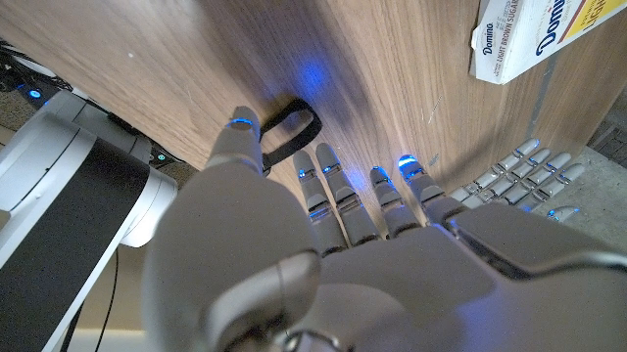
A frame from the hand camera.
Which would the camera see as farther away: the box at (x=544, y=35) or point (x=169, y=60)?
The box at (x=544, y=35)
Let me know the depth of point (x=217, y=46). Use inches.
6.7 in
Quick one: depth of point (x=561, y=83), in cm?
38.5 cm
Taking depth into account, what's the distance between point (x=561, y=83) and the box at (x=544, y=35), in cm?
25.0 cm
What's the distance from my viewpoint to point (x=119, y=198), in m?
0.386 m
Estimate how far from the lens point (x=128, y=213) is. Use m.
0.399 m
